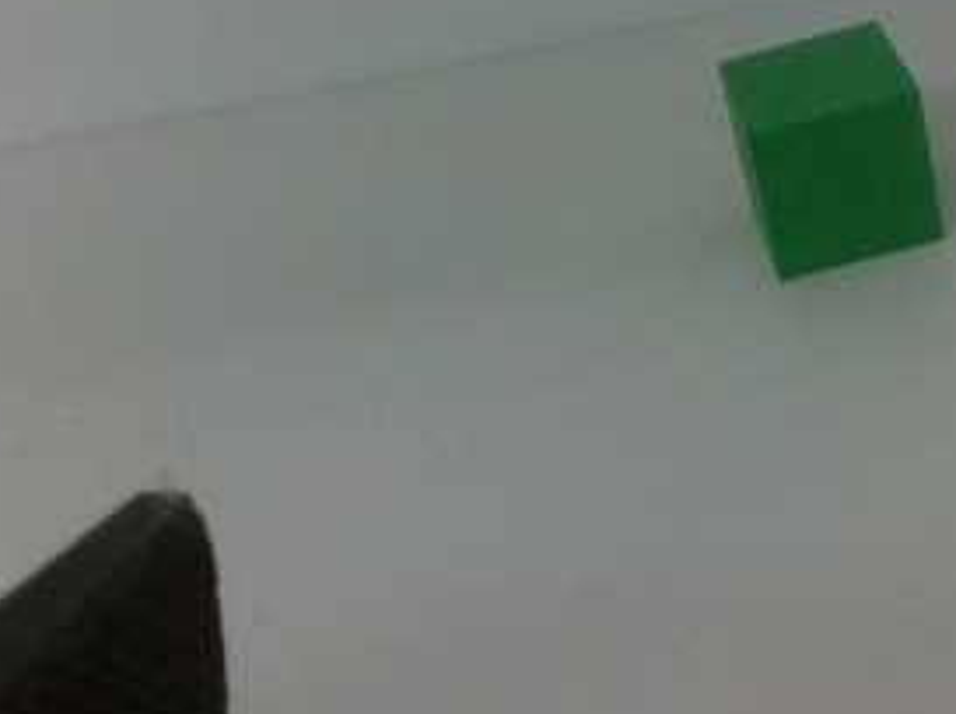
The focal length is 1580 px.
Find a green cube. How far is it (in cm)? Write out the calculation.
Pixel: (821, 92)
Edge pixels: (806, 39), (865, 258)
Size in pixels = √((865 - 806)² + (258 - 39)²) = 227 px
Real size ≈ 6.6 cm
Depth = focal length · real size / size in pixels = 1580 · 6.6 / 227 = 45.9 cm
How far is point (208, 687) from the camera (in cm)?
11.2
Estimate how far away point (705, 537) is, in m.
0.373
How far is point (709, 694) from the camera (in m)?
0.330
